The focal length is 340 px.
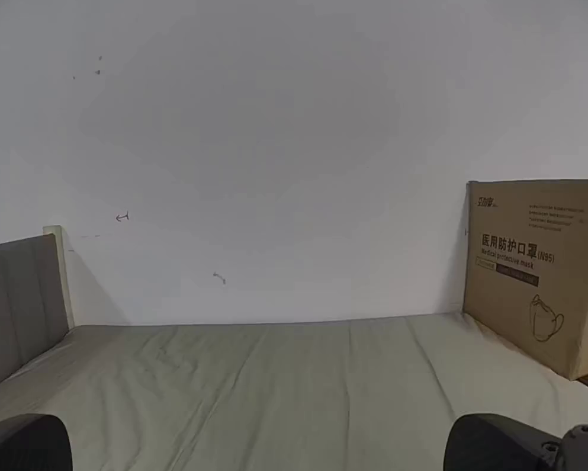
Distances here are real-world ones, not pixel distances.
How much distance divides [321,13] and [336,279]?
0.948 m

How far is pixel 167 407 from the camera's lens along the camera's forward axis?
1.973 ft

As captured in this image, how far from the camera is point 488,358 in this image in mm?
788

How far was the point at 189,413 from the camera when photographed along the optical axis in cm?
58.3

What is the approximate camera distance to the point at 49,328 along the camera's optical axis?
0.867 m

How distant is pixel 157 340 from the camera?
94.0 cm

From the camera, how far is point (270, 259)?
1.115 m

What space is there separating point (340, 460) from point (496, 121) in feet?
4.205

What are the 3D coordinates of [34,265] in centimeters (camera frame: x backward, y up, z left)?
(-83.6, -8.0, 80.2)

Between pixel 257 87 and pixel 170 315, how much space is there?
83.7 centimetres

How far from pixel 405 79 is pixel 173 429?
124.8cm

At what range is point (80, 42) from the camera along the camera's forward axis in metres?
0.965

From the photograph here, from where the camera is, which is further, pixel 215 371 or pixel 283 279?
pixel 283 279

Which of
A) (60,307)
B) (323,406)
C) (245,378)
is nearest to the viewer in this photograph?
(323,406)

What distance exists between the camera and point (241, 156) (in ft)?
3.522

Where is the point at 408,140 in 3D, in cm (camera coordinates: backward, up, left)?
(-112.1, 33.6, -40.5)

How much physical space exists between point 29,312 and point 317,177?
100.8 cm

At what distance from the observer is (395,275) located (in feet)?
3.823

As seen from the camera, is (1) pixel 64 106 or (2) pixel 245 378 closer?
(2) pixel 245 378

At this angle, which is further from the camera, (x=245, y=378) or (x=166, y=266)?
(x=166, y=266)

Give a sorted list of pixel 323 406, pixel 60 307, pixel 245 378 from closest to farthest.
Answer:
pixel 323 406 → pixel 245 378 → pixel 60 307

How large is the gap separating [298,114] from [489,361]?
0.938 m

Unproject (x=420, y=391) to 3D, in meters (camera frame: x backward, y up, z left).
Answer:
(-0.662, -0.336, -0.286)
